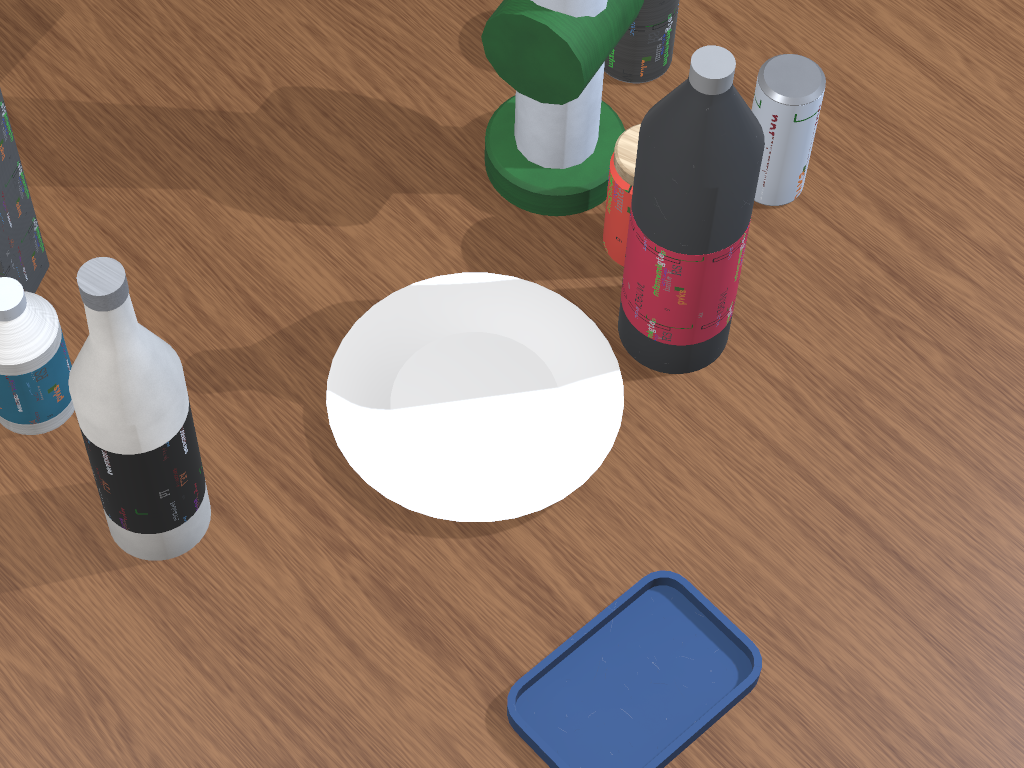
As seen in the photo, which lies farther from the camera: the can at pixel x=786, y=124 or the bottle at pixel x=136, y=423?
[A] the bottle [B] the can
B
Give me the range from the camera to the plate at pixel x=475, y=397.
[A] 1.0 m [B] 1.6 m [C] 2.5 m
B
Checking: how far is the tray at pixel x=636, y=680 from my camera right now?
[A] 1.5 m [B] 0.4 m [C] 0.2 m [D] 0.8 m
A
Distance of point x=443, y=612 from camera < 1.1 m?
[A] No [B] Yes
A
